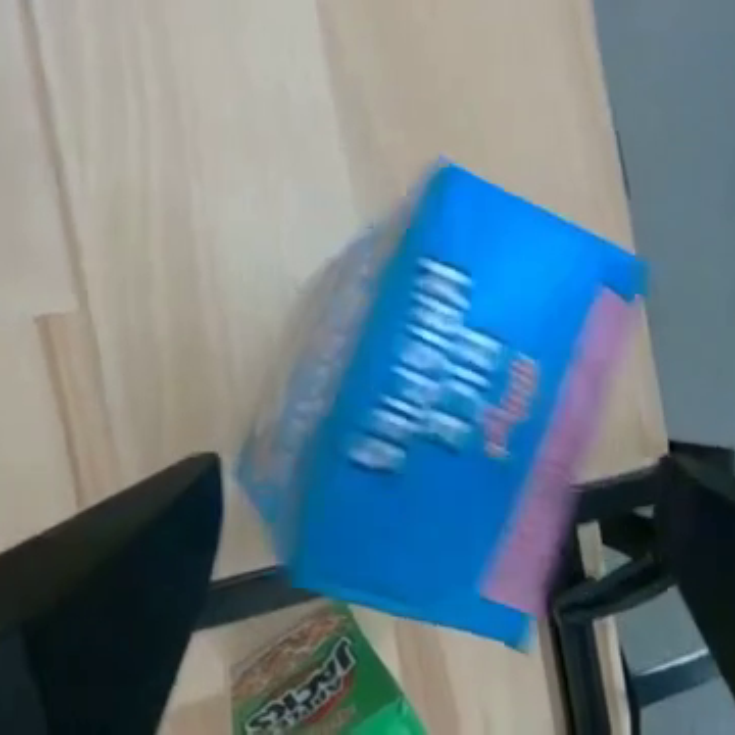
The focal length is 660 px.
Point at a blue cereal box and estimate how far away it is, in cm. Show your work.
Location: (423, 442)
Opposite edges: (368, 606), (506, 190)
Apparent span = sqrt((506 - 368)^2 + (606 - 190)^2) = 438 px
Physical span: about 6.8 cm
Distance from the camera = focal length * physical span / apparent span = 660 * 6.8 / 438 = 10.2 cm
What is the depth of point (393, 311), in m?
0.10
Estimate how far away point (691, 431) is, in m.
1.36
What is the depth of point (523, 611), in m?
0.10
